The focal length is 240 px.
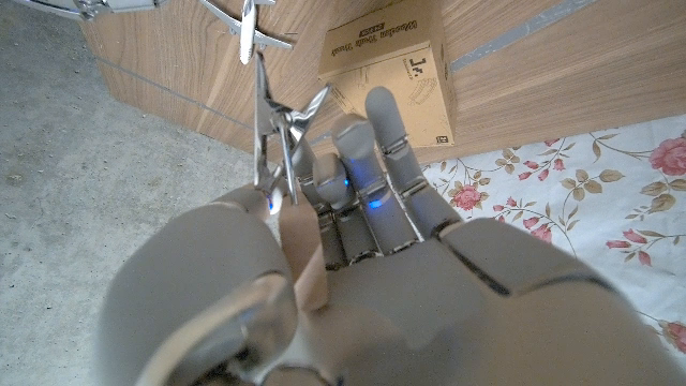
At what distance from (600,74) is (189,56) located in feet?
2.059

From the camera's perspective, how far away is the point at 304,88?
1.491 feet

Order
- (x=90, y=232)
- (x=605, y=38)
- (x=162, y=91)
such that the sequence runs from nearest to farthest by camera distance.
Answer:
1. (x=605, y=38)
2. (x=162, y=91)
3. (x=90, y=232)

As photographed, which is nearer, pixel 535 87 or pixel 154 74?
pixel 535 87

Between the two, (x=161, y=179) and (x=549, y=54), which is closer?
(x=549, y=54)

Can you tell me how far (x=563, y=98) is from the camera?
1.151 ft

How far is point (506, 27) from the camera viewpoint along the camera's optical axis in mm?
273

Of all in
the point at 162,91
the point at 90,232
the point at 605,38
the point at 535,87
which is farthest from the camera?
the point at 90,232

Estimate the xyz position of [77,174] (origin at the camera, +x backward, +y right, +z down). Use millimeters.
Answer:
(-632, -690, -60)

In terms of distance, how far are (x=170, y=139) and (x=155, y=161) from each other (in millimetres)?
77

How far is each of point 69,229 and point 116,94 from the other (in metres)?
0.350

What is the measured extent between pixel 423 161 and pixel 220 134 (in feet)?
2.089

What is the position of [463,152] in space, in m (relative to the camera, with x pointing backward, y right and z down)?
(-0.564, 0.297, -0.100)

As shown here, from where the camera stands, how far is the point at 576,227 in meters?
0.396

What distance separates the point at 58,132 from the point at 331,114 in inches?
28.10

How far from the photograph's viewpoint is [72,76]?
2.085 ft

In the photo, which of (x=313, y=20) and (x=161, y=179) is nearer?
(x=313, y=20)

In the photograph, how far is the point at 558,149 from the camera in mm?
440

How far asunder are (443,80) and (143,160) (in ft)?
2.716

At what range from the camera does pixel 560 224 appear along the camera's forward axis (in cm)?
41.4

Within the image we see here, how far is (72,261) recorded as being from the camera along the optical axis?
0.619 m

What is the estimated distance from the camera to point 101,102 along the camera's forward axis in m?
0.666

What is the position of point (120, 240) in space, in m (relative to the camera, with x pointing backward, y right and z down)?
(-0.675, -0.616, 0.109)
